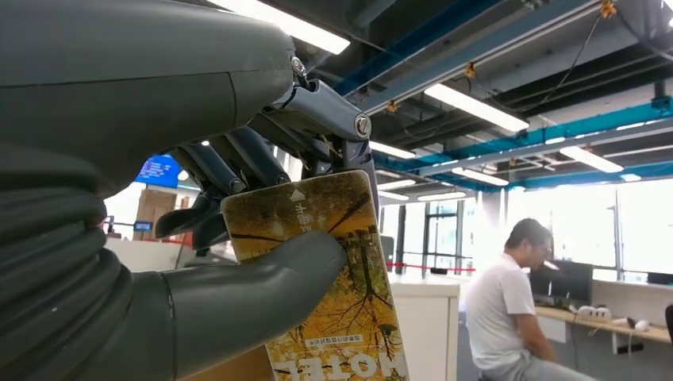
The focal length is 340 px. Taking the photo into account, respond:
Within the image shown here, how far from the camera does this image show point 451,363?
396 mm

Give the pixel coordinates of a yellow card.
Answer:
(354,310)
